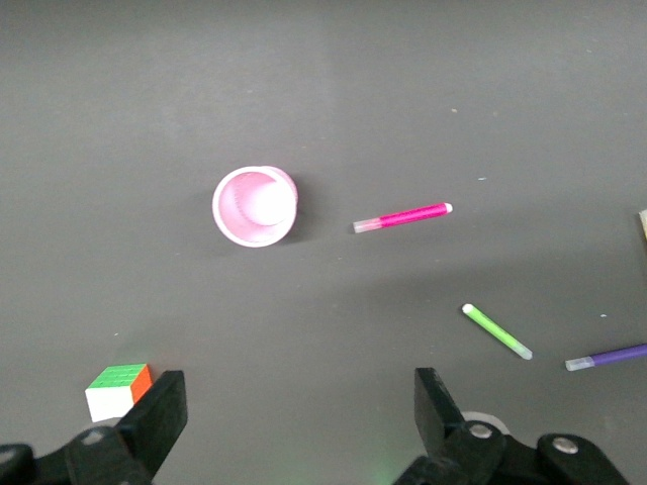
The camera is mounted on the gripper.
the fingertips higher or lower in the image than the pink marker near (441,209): lower
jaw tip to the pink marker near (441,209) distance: 419 mm
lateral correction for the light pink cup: left
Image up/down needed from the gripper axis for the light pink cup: up
